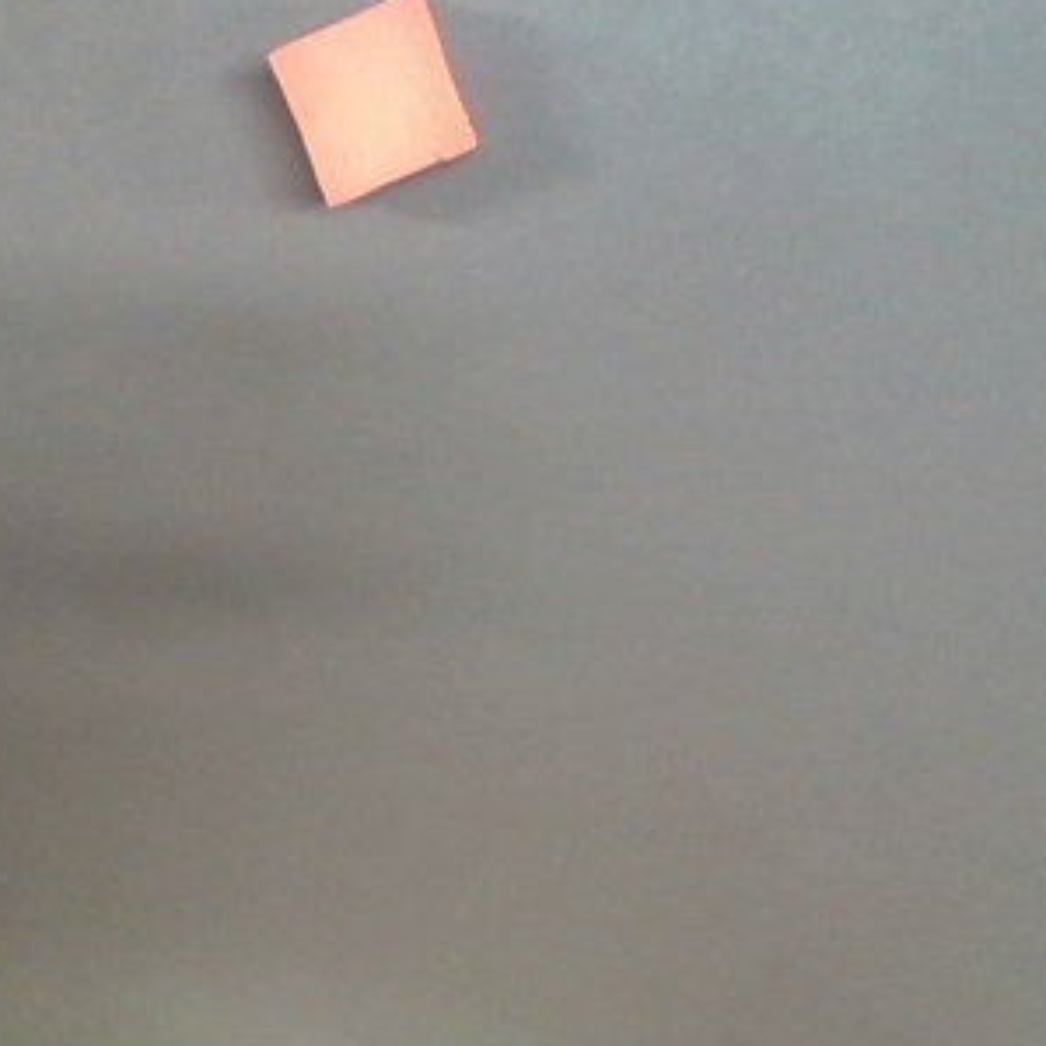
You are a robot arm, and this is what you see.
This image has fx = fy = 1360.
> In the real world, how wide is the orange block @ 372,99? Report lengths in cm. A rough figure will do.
6 centimeters
